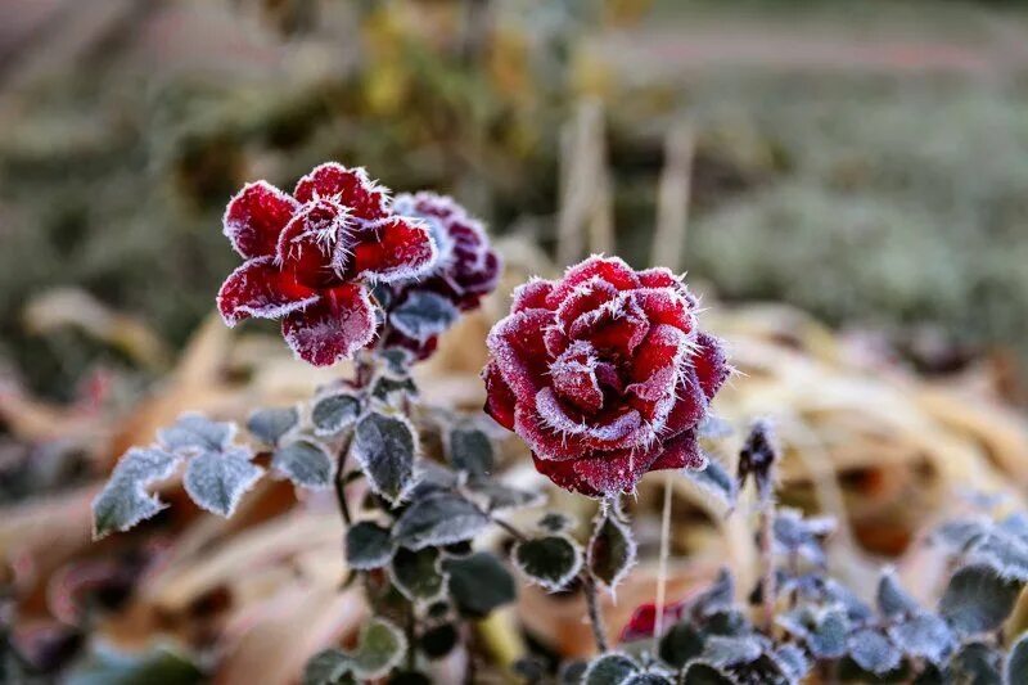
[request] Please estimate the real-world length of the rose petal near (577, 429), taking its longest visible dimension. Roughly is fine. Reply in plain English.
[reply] The estimated length of the rose petal near (577, 429) is 3 centimeters.
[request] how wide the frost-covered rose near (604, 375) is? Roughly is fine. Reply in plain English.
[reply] Width-wise, the frost-covered rose near (604, 375) comes in at 5 centimeters.
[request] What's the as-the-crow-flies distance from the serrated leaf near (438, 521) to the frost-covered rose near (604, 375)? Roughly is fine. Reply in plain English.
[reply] The 3D distance between the serrated leaf near (438, 521) and the frost-covered rose near (604, 375) comes to 8 centimeters.
